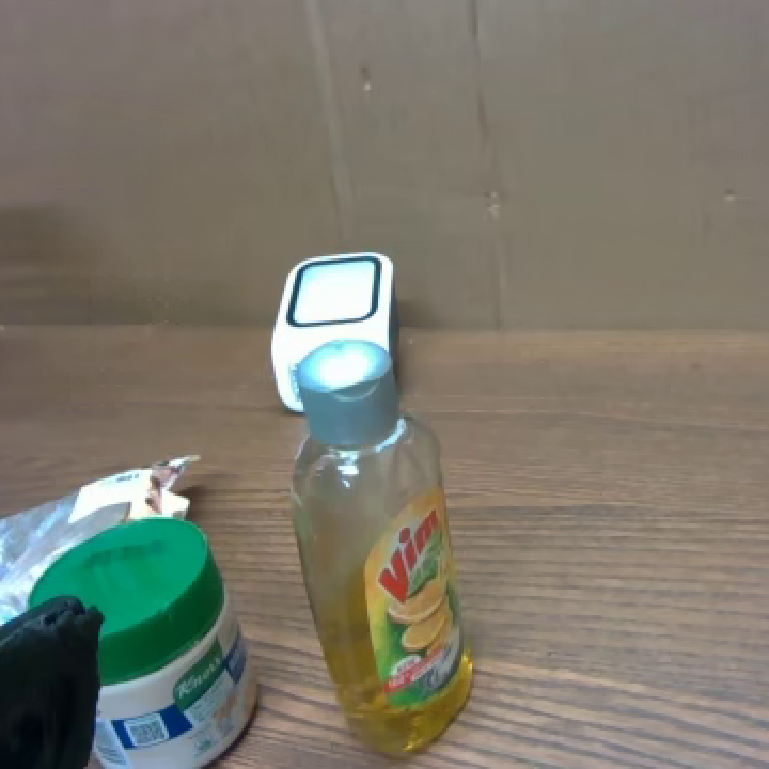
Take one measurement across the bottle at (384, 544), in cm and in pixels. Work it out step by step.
Physical size ≈ 5.1 cm
Opposite edges: (301, 558), (447, 535)
Apparent size = sqrt((447 - 301)^2 + (558 - 535)^2) = 148 px
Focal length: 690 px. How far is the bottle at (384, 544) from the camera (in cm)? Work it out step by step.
Distance from the camera = focal length * physical size / apparent size = 690 * 5.1 / 148 = 23.8 cm
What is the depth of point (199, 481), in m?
0.468
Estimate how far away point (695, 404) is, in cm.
48.8
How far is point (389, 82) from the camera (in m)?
0.575
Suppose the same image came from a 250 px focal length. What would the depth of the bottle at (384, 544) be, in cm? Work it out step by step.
Distance from the camera = focal length * physical size / apparent size = 250 * 5.1 / 148 = 8.6 cm
